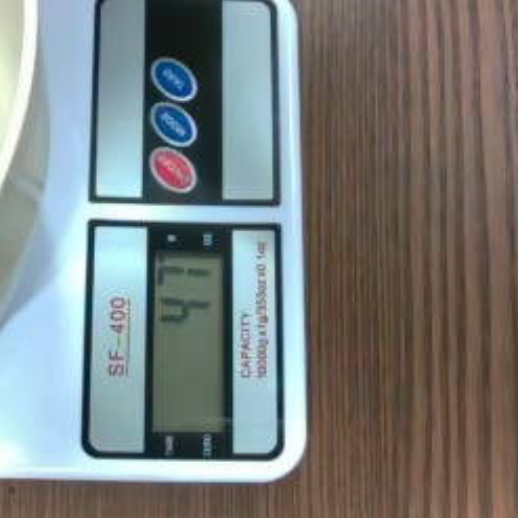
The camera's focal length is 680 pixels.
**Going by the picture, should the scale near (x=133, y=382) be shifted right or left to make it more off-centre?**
left

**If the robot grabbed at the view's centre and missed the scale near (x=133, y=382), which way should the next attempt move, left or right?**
left

